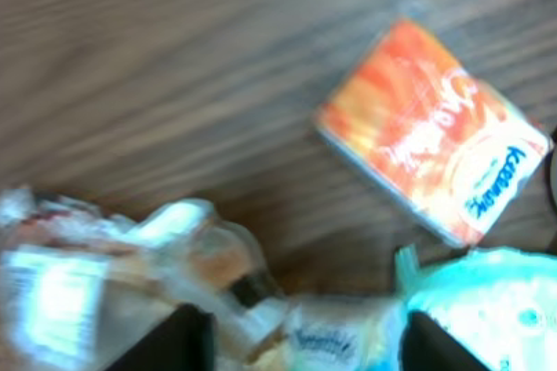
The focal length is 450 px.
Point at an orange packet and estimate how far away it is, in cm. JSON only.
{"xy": [422, 124], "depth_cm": 15.9}
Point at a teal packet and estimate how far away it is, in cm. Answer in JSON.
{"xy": [514, 301], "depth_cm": 17.0}
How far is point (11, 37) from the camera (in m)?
0.200
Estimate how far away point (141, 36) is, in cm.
19.5
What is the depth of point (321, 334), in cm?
16.7
